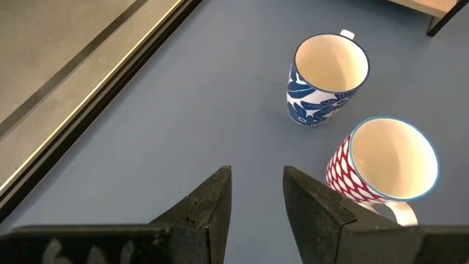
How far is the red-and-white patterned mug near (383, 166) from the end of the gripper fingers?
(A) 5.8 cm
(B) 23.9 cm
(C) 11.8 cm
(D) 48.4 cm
(B)
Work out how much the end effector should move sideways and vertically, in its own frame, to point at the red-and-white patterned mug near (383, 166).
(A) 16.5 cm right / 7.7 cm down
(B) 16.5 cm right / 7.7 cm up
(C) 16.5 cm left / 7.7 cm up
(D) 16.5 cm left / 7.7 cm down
(A)
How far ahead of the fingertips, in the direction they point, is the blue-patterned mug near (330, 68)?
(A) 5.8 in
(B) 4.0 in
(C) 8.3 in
(C)
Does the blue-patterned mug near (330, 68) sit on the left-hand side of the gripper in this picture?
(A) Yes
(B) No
(B)
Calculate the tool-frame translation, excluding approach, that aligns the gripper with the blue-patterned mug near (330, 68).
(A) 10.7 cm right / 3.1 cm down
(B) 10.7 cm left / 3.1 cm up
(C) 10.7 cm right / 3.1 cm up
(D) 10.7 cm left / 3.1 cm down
(C)
